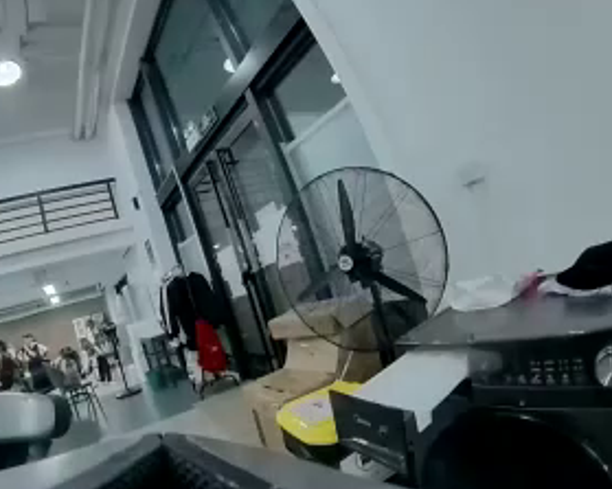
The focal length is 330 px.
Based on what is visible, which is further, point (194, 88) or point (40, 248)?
point (40, 248)

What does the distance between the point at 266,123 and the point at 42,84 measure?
4153 mm

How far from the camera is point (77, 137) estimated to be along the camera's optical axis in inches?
200.27

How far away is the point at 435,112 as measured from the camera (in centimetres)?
147.1

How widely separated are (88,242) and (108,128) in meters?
2.118

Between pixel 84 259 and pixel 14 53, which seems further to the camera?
pixel 84 259

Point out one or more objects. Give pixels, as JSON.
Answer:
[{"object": "washer", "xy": [545, 408]}]

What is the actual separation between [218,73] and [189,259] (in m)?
2.413

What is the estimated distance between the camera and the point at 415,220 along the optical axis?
55.14 inches

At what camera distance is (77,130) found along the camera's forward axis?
499.7 cm

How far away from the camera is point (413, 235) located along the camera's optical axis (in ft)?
4.687

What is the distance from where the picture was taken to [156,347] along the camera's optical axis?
4511 mm

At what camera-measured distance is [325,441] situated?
107.1cm

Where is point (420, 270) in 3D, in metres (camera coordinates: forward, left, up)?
(1.430, -0.465, -0.100)

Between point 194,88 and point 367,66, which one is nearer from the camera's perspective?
point 367,66

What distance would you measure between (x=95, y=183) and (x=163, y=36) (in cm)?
279.9

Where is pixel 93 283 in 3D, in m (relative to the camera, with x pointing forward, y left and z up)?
(4.897, 3.625, -0.652)

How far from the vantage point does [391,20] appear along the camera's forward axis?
147.2 cm
